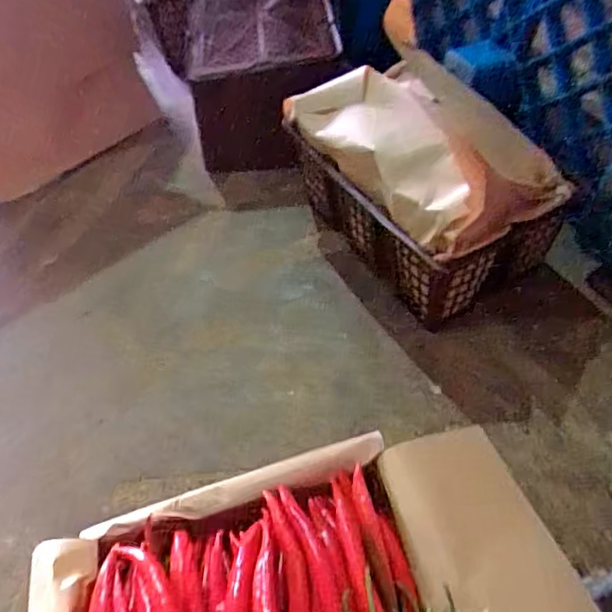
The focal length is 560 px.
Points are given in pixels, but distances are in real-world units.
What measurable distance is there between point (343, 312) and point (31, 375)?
0.568 metres

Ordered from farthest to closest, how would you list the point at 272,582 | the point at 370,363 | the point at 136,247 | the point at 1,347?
1. the point at 136,247
2. the point at 1,347
3. the point at 370,363
4. the point at 272,582

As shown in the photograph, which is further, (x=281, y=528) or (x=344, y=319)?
(x=344, y=319)

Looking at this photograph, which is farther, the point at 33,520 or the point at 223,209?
the point at 223,209

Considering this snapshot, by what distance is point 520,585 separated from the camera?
1.499 ft

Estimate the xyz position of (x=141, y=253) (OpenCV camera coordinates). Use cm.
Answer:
(-34.3, -10.8, 115.7)

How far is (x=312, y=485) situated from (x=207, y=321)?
0.543m

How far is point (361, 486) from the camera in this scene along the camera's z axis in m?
0.501

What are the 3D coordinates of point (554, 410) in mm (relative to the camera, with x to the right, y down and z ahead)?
(377, 158, 838)

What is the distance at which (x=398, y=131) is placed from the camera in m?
0.848

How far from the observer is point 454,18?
1.222 m

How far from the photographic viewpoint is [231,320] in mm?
1002

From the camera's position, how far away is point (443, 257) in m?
0.785

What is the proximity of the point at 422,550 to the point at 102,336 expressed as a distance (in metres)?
0.751

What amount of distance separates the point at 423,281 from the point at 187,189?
634mm

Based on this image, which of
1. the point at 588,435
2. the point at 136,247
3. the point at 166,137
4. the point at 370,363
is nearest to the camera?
the point at 588,435

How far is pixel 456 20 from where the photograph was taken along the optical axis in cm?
122.3

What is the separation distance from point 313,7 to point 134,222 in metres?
0.591

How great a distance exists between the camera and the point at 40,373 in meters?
0.998

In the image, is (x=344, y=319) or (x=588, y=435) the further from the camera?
(x=344, y=319)

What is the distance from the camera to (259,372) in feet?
3.047

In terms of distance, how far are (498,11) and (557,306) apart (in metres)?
0.562

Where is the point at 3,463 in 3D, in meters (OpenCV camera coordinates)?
(-0.477, 0.248, 0.884)
